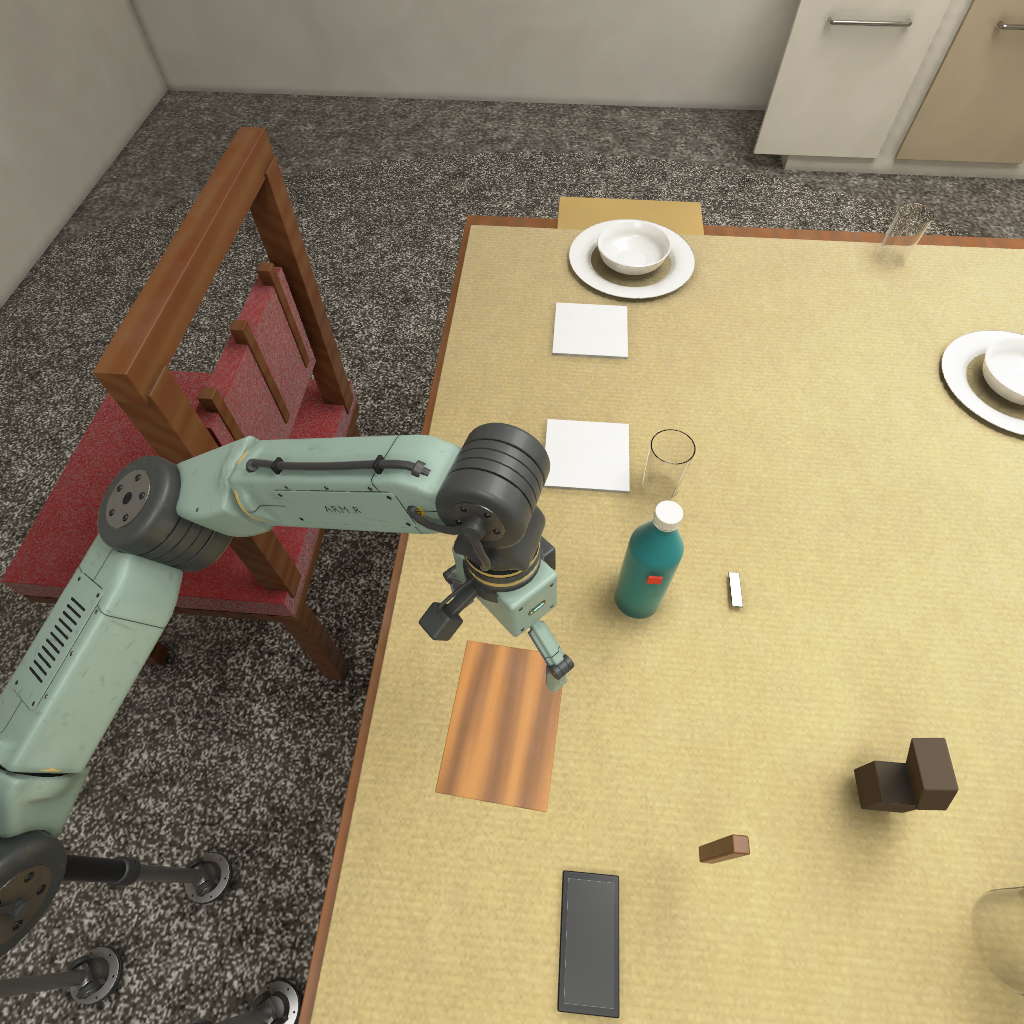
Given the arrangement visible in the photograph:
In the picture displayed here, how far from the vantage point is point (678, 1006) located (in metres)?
0.669

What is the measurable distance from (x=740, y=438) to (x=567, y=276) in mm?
506

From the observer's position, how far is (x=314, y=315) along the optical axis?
47.67 inches

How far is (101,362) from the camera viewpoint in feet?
2.319

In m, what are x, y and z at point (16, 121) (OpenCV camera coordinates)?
(-1.875, -1.478, 2.402)

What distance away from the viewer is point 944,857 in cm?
74.0

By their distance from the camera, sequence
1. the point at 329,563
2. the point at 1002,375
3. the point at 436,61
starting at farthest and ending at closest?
the point at 436,61 > the point at 329,563 > the point at 1002,375

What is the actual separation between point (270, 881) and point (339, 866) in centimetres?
81.0

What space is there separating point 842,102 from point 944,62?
1.148ft

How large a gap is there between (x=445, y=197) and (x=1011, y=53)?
221.8 cm

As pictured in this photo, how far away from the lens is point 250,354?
3.288 feet

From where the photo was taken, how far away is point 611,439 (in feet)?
3.499

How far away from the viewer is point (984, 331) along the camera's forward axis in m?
1.193

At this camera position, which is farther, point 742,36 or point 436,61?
point 436,61

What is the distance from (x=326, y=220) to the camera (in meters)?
2.666

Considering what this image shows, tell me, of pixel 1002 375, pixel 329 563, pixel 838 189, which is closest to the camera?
pixel 1002 375

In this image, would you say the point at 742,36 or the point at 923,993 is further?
the point at 742,36

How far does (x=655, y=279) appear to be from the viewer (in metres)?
1.296

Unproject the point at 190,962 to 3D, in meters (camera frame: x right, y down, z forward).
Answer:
(-0.662, 0.928, 1.308)

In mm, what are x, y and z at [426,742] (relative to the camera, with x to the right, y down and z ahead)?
(-110, 296, 815)

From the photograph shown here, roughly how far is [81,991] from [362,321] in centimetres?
198.7

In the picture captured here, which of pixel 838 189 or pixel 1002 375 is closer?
pixel 1002 375

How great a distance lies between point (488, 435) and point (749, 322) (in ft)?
3.160
